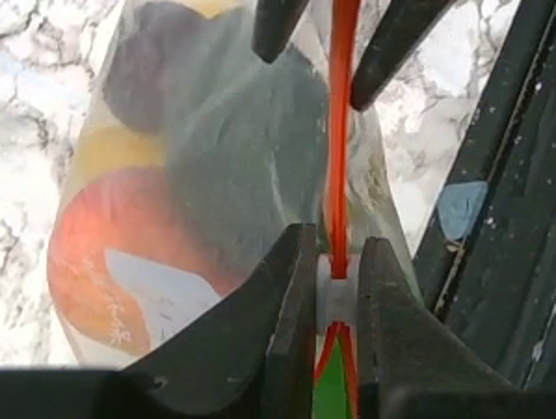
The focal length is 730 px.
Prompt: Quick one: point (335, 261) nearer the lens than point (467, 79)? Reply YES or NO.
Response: YES

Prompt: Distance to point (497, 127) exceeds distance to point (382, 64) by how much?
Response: approx. 29.1 cm

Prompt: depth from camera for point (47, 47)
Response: approx. 37.4 cm

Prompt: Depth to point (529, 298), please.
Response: approx. 41.7 cm

